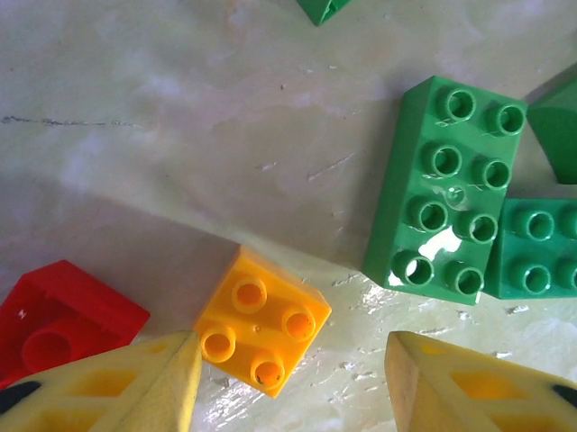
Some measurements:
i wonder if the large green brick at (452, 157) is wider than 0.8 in Yep
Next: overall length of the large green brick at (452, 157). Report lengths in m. Looks like 0.062 m.
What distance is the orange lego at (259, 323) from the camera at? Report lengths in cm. About 10.1 cm from the camera.
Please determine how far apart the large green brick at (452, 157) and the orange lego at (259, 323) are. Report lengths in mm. I'd say 73 mm.
